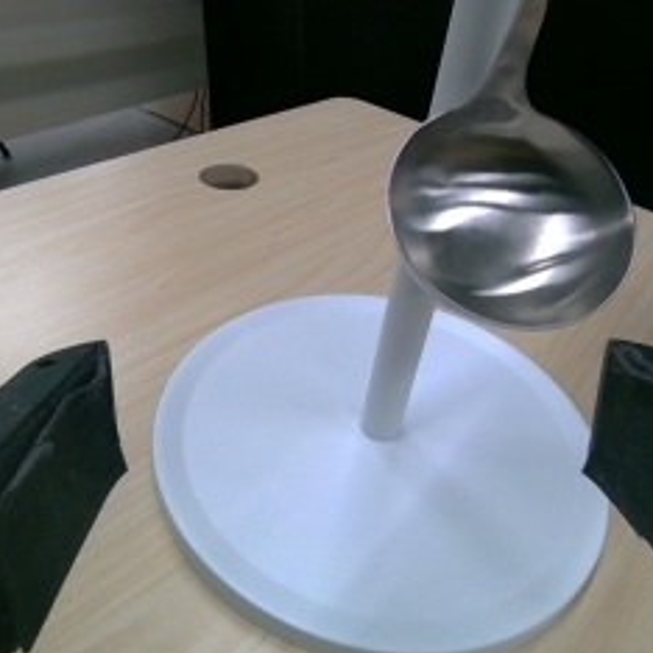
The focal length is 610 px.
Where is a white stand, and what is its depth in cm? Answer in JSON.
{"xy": [400, 551], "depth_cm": 24.1}
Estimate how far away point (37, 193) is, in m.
0.452
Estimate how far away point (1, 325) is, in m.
0.339
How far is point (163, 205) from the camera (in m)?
0.457
